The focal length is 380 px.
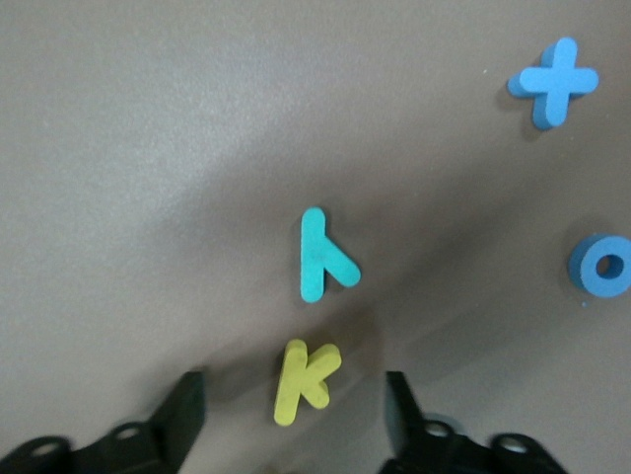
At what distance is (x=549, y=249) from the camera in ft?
0.507

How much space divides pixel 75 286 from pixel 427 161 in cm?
14.2

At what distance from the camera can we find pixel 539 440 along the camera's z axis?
0.168 m

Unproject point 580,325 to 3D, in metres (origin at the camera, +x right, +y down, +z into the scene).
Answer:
(0.111, 0.036, 0.161)

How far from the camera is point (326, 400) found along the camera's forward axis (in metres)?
0.152

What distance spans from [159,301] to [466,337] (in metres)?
0.124

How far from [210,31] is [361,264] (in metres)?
0.100

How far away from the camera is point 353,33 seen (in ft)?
0.446

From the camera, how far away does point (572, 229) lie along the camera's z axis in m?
0.154

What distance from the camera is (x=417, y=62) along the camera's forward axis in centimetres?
13.9

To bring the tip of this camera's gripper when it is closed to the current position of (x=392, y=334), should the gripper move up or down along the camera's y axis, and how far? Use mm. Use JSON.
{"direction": "up", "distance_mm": 25}

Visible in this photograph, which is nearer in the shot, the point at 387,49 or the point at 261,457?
the point at 387,49

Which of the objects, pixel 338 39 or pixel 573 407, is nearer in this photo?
pixel 338 39

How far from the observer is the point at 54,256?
5.55 inches

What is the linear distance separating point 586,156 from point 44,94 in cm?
20.3

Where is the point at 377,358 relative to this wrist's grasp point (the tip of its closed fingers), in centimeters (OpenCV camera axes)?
(3.4, -1.4, -0.8)

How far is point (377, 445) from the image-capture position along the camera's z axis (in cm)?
16.3

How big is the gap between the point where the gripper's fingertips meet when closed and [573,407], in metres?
0.123

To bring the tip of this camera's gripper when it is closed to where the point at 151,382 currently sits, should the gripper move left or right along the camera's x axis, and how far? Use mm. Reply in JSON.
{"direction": "left", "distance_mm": 56}

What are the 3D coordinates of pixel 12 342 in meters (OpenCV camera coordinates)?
(-0.117, 0.039, 0.145)

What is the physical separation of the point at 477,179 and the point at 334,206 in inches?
2.23

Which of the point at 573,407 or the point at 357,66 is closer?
the point at 357,66

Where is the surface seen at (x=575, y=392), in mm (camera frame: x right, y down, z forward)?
(112, 66, 165)

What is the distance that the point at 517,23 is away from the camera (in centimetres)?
14.0

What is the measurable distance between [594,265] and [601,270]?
11 mm
